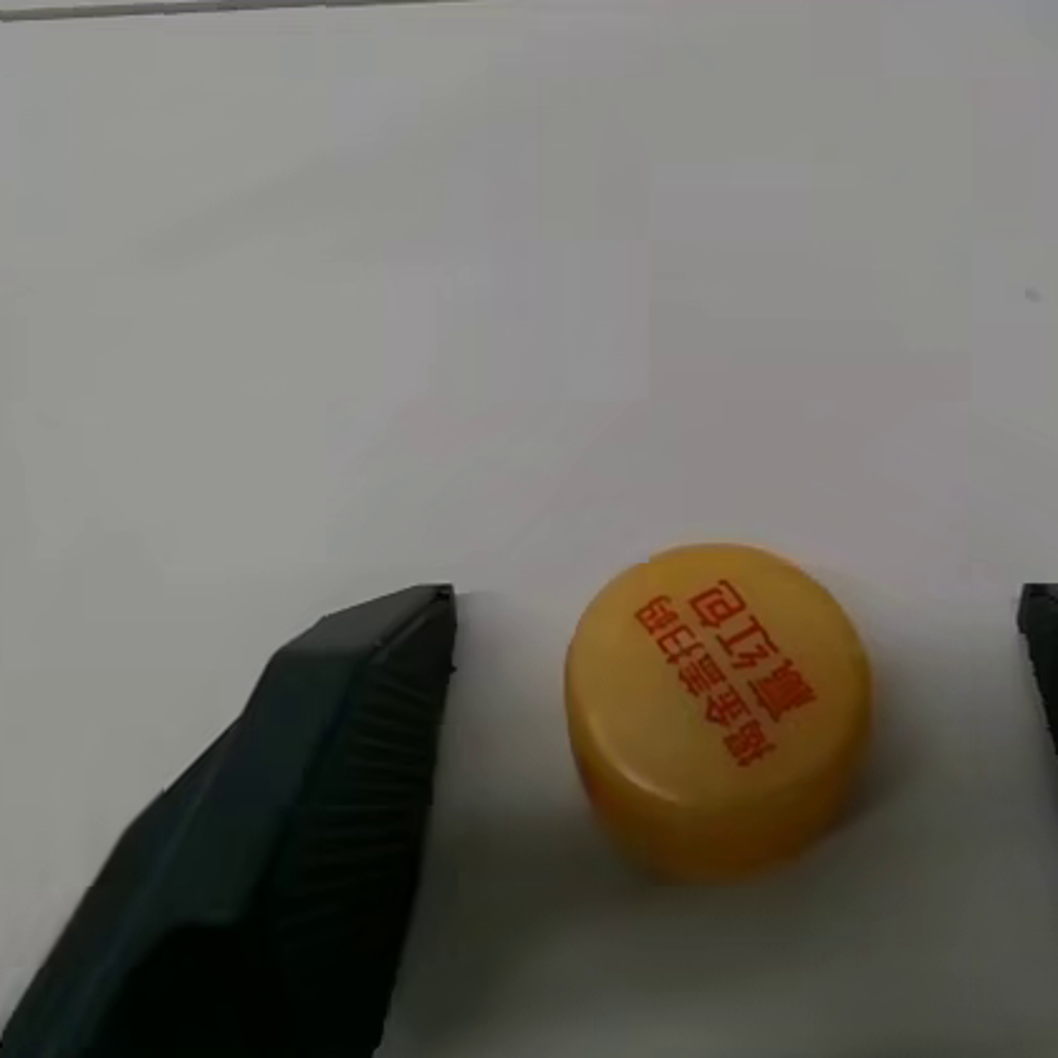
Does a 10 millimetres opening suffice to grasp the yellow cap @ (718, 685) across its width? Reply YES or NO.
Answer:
NO
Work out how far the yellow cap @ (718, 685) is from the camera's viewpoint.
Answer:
approximately 8.4 centimetres
